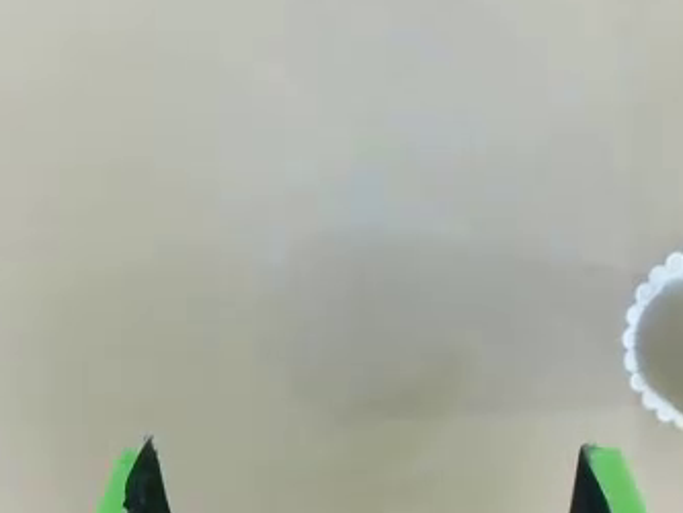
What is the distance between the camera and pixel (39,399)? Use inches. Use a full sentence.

The z-distance from the camera to pixel (39,399) is 14.7 inches.

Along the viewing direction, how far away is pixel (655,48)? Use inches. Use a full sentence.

The camera depth at pixel (655,48) is 13.8 inches.

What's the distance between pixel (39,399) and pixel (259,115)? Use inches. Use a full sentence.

From pixel (39,399) to pixel (259,115) it is 7.5 inches.

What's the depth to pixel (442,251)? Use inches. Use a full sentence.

Looking through the camera, pixel (442,251) is about 14.2 inches away.

